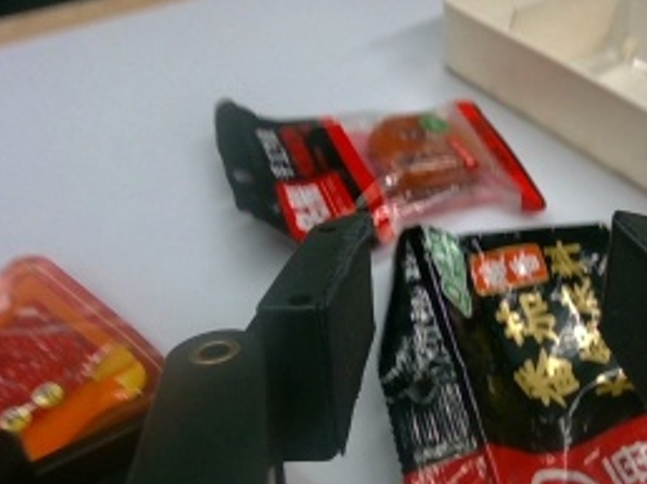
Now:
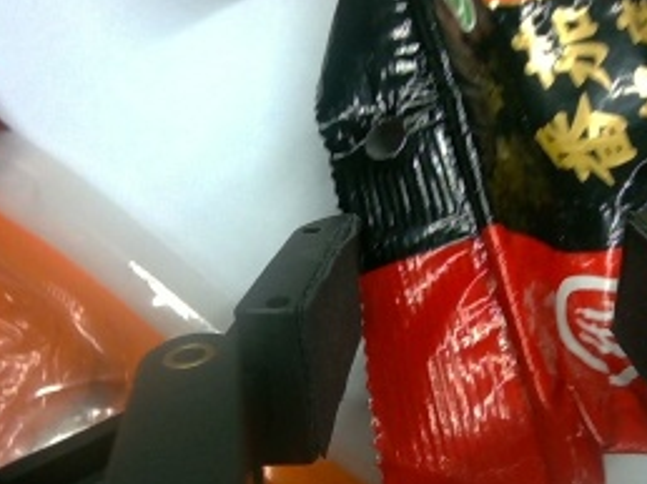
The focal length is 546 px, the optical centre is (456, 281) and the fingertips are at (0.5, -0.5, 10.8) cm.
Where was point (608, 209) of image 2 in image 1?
[563, 423]
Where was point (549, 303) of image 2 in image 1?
out of view
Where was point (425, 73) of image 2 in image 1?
[441, 345]
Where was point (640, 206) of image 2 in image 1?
[583, 421]
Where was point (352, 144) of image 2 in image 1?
[400, 390]
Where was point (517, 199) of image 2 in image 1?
[502, 421]
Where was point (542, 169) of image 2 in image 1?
[519, 399]
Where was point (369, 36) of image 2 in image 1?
[408, 324]
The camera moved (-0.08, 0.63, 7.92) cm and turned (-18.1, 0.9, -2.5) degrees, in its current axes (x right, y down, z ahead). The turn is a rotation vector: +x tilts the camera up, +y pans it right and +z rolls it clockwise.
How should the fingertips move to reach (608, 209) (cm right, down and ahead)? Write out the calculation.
Same point in image 1: (563, 423)
Lens distortion: small
With the camera's turn undone = (563, 423) rotated by (18.1, -0.9, 2.5) degrees = (548, 251)
Parallax in x = 548 - 608 = -60 px
Pixels from centre = 548 - 456 = 92 px
Depth = (focal length × move right - pixels from centre × move ahead) / parallax = (546 × (-0.08) - 92 × 7.92) / (-60) = (-43.68 - 728.64) / (-60) = -772.32 / (-60) = 12.9 cm
Right of the camera = (x - centre x) × depth / focal length = (608 - 456) × 12.9 / 546 = 3.6 cm
Down from the camera = (y - centre y) × depth / focal length = (209 - 281) × 12.9 / 546 = -1.7 cm
From the fingertips = (right, down, depth) - fingertips = (3.6, -1.7, 12.9) - (0.5, -0.5, 10.8) = (3.1, -1.2, 2.1) cm
Is that point where the fingertips would close? no
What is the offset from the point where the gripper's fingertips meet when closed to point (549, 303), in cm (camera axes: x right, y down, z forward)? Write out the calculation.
Same point in image 1: out of view, so can't triangulate
Depth by eye ≈ 11.2 cm
Right of the camera = (x - centre x) × depth / focal length = (549 - 456) × 11.2 / 546 = 1.9 cm
Down from the camera = (y - centre y) × depth / focal length = (303 - 281) × 11.2 / 546 = 0.5 cm
From the fingertips = (right, down, depth) - fingertips = (1.9, 0.5, 11.2) - (0.5, -0.5, 10.8) = (1.4, 1.0, 0.4) cm
Is that point where the fingertips would close? yes
